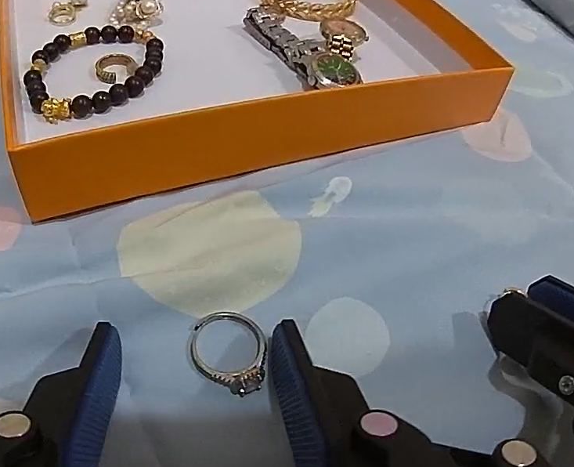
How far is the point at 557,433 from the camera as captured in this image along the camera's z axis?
4.94 inches

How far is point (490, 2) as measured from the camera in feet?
1.06

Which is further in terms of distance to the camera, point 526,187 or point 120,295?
point 526,187

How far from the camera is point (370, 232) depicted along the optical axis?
15.8 cm

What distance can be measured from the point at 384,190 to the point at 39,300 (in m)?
0.12

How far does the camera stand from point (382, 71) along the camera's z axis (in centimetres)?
22.5

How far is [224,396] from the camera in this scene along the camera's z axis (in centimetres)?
11.8

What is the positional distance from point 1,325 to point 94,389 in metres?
0.05

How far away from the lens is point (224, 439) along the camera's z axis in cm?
11.1

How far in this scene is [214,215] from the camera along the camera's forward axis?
0.15 meters

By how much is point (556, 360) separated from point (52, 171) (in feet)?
0.49

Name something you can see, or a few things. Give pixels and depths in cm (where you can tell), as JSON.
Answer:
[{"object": "silver watch", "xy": [303, 52], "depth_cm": 20.1}, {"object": "dark beaded bracelet", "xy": [92, 76]}, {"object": "silver ring", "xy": [229, 354]}, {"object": "small gold earring", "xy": [64, 11], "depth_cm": 21.2}, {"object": "shallow orange box", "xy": [256, 139], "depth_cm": 15.2}, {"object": "gold watch", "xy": [346, 34], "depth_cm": 21.2}]

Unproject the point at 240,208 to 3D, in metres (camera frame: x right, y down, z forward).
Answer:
(-0.015, -0.008, 0.153)

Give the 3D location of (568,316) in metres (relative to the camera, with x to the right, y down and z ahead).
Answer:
(0.085, 0.025, 0.126)

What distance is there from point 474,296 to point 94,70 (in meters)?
0.17

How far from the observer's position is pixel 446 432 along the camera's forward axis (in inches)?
4.80

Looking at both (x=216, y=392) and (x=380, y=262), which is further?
(x=380, y=262)

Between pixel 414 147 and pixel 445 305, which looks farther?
pixel 414 147
